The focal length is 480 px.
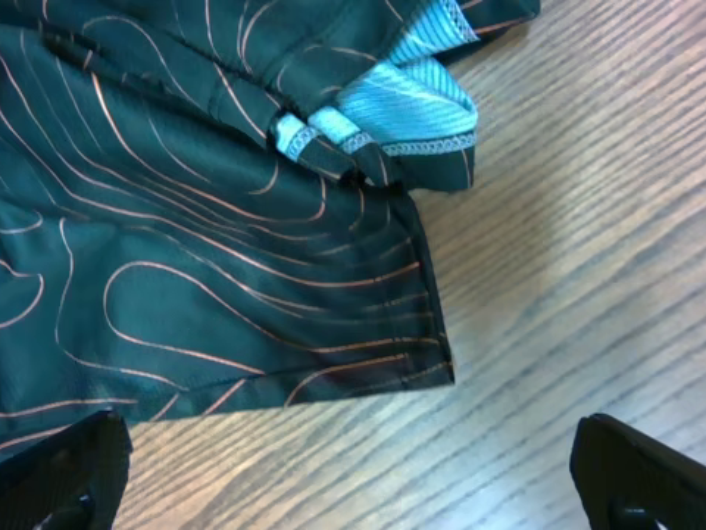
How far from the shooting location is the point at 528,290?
7.21 inches

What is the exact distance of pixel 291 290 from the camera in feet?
0.64

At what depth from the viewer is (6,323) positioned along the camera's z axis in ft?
0.69

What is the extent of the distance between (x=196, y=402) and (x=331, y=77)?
0.488 ft

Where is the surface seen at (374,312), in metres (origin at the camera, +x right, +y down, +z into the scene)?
(0.008, 0.019, 0.191)

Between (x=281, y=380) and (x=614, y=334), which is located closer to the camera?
(x=614, y=334)

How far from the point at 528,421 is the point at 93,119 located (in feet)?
0.63

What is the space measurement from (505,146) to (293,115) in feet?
0.26

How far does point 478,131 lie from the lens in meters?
0.17

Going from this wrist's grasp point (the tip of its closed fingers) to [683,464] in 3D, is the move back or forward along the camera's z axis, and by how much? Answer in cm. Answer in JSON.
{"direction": "back", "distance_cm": 2.5}

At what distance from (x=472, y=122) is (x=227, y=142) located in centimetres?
8.1

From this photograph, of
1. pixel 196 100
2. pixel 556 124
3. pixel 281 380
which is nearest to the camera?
pixel 196 100

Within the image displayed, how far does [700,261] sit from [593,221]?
0.133ft

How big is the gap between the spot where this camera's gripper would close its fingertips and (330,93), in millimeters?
105

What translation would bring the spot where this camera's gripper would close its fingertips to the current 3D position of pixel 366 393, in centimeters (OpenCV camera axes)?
(0.6, 1.7, 9.8)

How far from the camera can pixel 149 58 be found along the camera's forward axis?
0.15m

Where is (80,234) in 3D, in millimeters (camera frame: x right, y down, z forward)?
(-111, -12, 192)

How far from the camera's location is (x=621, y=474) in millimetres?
80

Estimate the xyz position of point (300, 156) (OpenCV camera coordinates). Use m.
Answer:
(-0.017, -0.035, 0.154)

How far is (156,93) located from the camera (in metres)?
0.15

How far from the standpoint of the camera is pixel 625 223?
17.4 cm

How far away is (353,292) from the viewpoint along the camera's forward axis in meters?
0.19

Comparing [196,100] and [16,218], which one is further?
[16,218]

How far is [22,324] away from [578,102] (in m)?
0.25

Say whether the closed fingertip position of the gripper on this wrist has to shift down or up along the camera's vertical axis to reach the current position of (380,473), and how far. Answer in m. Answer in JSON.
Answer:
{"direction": "down", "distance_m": 0.056}

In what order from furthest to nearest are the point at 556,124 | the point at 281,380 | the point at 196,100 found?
the point at 281,380 > the point at 556,124 > the point at 196,100

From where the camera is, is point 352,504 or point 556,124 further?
point 352,504
